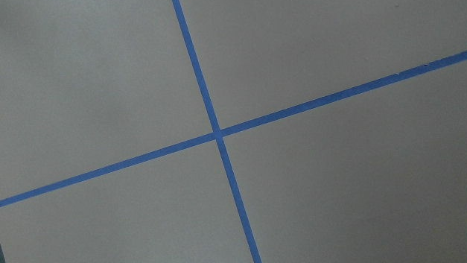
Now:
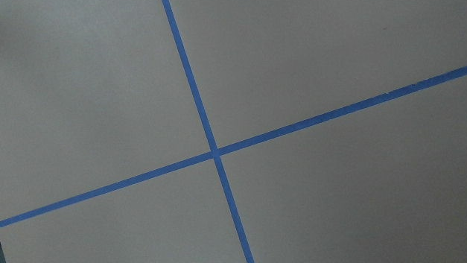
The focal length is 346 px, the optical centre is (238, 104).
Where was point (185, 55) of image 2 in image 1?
[188, 32]
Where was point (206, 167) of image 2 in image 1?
[208, 148]
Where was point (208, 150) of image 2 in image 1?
[211, 131]
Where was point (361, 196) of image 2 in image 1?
[368, 179]
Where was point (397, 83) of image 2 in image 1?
[408, 63]
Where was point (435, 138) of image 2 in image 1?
[445, 121]
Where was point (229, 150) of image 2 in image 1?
[232, 131]
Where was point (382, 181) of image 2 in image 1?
[389, 164]
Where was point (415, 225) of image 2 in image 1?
[423, 209]
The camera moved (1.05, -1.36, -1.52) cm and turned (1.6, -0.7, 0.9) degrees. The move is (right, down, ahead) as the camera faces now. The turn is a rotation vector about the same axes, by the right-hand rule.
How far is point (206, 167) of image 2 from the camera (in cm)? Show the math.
Match in image 1: (208, 148)
Lens distortion: small
Corrected for the turn = (208, 148) rotated by (-1.6, 0.7, -0.9) degrees = (213, 158)
Parallax in y = 158 - 167 = -9 px, too small to triangulate
Depth by eye ≈ 48.1 cm
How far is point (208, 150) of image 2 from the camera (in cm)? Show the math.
Match in image 1: (211, 131)
Lens distortion: small
Corrected for the turn = (211, 131) rotated by (-1.6, 0.7, -0.9) degrees = (216, 141)
Parallax in y = 141 - 150 = -9 px, too small to triangulate
Depth by eye ≈ 48.0 cm
